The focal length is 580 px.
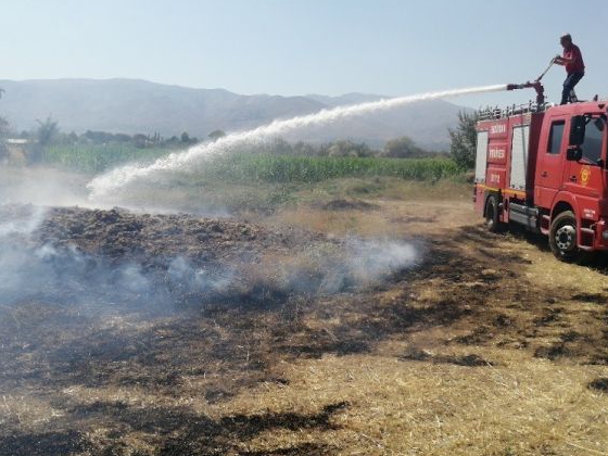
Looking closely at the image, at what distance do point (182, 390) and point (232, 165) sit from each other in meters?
28.8

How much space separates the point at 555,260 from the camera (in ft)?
38.7

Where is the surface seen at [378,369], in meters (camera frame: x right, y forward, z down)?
(0.80, 6.30, 1.53)

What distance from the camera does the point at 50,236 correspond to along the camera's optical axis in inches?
391

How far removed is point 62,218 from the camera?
37.0 feet

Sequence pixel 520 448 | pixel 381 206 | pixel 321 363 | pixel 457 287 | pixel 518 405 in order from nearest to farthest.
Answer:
pixel 520 448 < pixel 518 405 < pixel 321 363 < pixel 457 287 < pixel 381 206

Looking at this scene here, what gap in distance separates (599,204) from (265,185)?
21609 mm

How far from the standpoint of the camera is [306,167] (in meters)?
33.6

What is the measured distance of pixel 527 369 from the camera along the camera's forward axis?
6355mm

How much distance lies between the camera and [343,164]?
35.2 metres

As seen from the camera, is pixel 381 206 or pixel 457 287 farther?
pixel 381 206

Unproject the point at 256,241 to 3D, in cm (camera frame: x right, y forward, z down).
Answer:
(-89, 1101, 26)

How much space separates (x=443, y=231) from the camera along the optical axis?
1588cm

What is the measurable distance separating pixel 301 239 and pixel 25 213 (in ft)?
18.6

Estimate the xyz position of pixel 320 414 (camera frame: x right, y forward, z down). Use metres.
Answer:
(0.15, 5.17, 1.65)

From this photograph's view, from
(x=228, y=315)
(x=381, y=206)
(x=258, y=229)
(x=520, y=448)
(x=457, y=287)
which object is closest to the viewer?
(x=520, y=448)

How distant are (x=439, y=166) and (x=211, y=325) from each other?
2849cm

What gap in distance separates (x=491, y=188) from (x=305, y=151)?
39568 mm

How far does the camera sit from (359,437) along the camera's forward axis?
4735mm

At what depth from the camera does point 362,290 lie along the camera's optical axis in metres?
9.39

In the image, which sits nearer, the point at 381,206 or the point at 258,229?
the point at 258,229

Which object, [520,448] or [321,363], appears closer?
[520,448]

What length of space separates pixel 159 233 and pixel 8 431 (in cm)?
631
